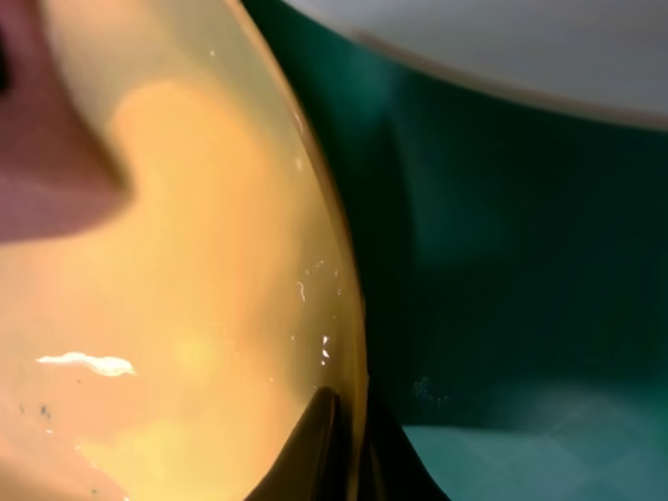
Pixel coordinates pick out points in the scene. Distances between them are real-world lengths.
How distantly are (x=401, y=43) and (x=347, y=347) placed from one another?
5.6 cm

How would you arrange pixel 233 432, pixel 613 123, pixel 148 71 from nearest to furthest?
1. pixel 613 123
2. pixel 148 71
3. pixel 233 432

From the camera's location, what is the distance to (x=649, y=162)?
0.067 meters

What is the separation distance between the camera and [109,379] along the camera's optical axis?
0.123 metres

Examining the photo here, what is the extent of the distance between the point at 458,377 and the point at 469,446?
0.053 ft

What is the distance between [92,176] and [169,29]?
1.52 inches

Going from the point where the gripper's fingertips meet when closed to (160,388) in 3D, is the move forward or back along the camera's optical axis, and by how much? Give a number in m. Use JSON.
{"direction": "forward", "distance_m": 0.022}

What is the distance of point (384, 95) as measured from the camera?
0.249 ft

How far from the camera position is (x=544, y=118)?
2.77 inches

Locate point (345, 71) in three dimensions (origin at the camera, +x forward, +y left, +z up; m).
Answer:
(0.076, -0.002, 0.030)

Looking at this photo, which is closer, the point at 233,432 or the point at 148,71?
the point at 148,71

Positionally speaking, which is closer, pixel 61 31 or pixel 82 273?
pixel 61 31

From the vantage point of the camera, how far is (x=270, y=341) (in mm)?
98

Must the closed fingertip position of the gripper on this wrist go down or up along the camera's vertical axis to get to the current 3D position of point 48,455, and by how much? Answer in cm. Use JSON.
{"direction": "down", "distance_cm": 2.7}

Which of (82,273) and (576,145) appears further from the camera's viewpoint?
(82,273)

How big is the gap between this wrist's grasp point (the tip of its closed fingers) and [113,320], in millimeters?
65

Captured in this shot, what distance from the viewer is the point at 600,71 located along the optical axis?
0.066m

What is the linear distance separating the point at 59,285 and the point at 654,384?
0.441ft

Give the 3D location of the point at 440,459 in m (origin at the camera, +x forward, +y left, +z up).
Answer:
(0.096, -0.023, -0.045)

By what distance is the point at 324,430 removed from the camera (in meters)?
0.073

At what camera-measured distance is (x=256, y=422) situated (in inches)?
4.20

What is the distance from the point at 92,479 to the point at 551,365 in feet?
0.430

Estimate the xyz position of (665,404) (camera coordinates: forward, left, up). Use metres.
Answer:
(0.077, -0.059, -0.027)

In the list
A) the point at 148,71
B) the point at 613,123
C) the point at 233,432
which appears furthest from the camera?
the point at 233,432

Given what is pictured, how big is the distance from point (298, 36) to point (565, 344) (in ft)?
0.235

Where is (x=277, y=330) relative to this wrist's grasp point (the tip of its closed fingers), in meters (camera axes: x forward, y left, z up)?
(0.002, 0.015, 0.018)

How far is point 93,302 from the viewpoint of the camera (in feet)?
0.380
